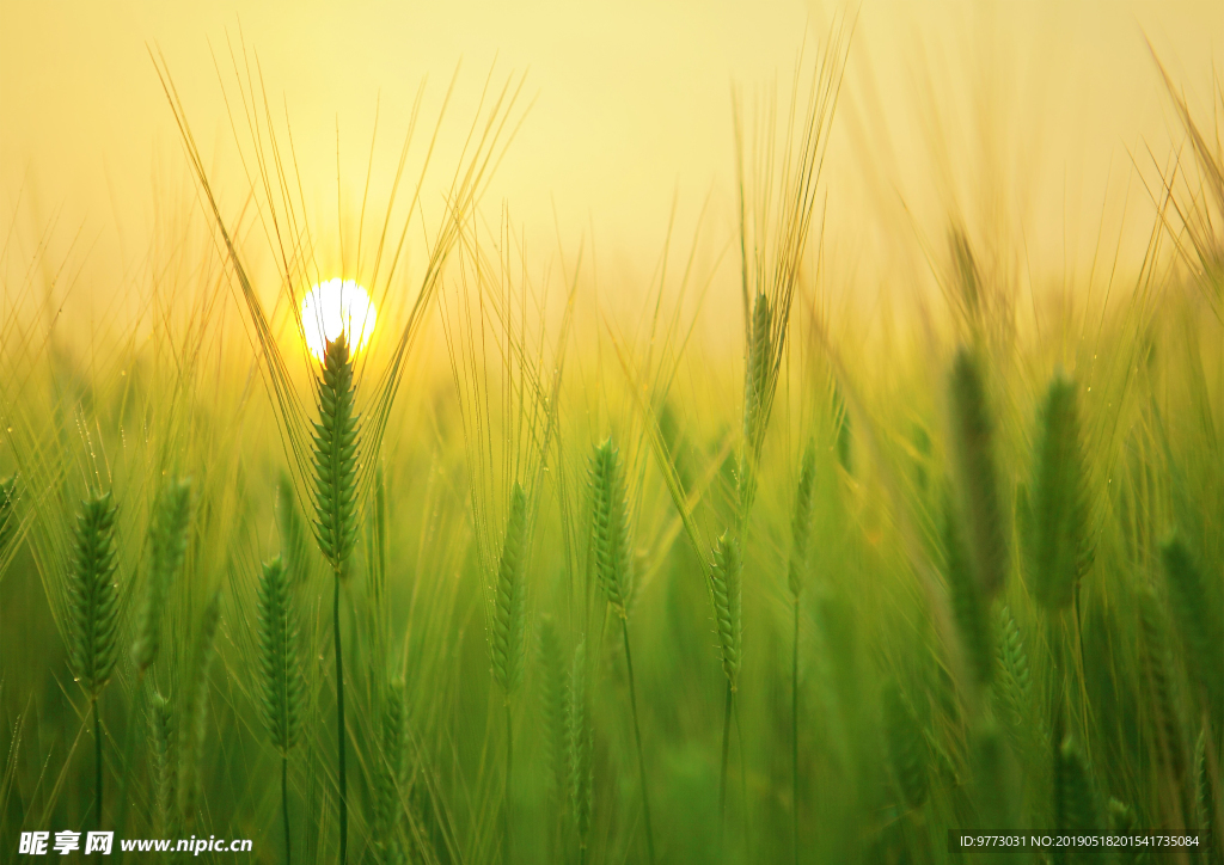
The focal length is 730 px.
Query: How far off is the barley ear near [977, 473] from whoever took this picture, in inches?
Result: 8.1 in
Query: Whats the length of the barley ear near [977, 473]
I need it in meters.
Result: 0.070 m
